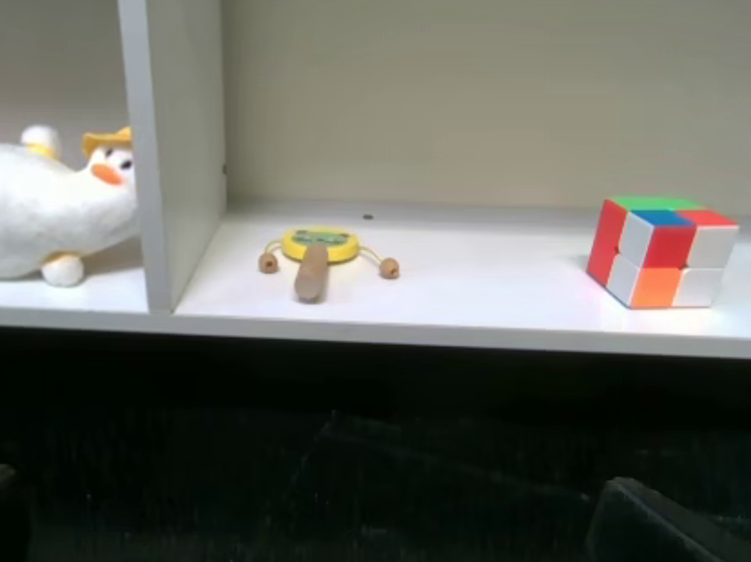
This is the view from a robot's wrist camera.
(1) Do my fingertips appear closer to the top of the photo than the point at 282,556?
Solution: yes
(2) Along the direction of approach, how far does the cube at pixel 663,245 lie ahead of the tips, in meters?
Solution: 0.222 meters
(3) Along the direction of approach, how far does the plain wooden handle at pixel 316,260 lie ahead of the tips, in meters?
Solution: 0.253 meters
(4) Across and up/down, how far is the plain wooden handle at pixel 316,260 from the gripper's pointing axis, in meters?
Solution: left by 0.002 meters; down by 0.075 meters
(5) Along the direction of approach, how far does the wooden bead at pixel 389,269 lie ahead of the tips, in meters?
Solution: 0.253 meters
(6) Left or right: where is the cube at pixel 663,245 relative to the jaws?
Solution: right
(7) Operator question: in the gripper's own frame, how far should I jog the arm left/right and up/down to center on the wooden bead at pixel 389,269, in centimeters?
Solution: right by 4.2 centimeters; down by 8.1 centimeters
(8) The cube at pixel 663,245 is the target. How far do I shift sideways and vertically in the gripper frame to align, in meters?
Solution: right by 0.184 meters; down by 0.051 meters
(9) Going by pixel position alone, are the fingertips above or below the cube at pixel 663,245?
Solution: below
